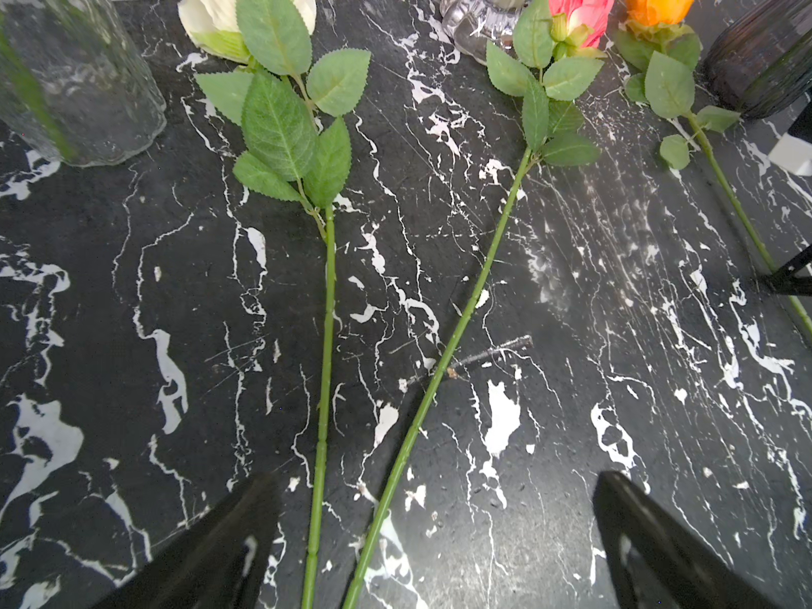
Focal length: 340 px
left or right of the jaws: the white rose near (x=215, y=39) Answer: left
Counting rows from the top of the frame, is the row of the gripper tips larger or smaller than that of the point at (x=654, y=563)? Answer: smaller
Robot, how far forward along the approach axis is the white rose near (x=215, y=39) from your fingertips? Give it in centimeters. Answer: 20.4 cm
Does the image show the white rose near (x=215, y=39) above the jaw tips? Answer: yes
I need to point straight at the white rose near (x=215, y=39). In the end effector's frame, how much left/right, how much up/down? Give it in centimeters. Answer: left 14.5 cm; up 12.8 cm
